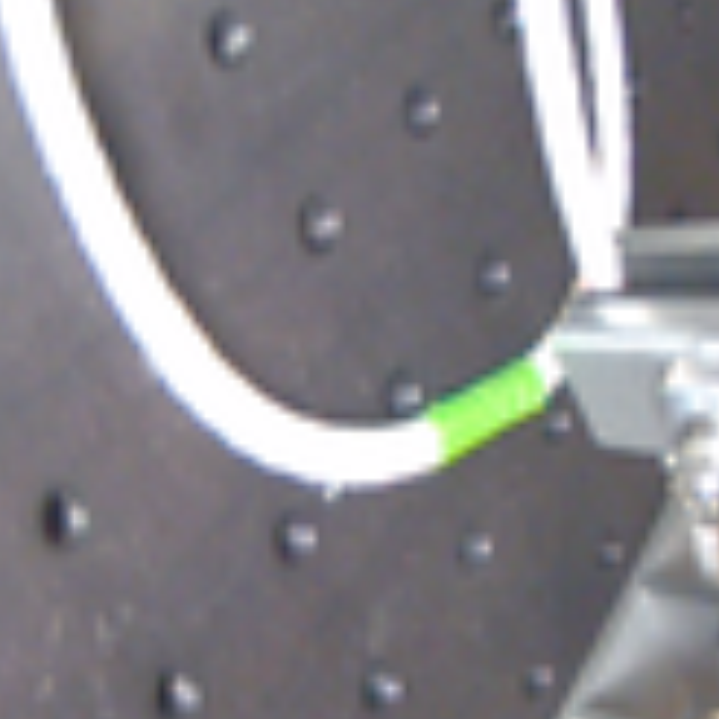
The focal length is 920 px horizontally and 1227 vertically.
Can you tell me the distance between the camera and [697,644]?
6.26 inches

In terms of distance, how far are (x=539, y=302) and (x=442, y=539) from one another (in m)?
0.036

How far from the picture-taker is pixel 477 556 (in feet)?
0.503

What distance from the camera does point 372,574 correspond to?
0.456 feet

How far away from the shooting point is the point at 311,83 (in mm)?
133

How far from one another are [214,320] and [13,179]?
3.1 cm

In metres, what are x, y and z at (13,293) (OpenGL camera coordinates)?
(-0.043, 0.006, -0.109)

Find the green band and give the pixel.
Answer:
[495, 416]

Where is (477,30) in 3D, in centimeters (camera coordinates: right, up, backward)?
(2.0, 4.2, -15.1)

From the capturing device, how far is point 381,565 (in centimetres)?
14.0

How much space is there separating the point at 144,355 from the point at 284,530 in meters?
0.028

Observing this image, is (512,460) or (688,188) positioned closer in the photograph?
(512,460)

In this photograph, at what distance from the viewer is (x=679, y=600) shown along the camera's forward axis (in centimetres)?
16.1

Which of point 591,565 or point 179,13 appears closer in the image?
point 179,13

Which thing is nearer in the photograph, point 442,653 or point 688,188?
point 442,653

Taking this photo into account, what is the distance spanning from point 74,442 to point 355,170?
52 mm

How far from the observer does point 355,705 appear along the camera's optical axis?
0.137 meters

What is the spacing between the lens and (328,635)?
135 mm
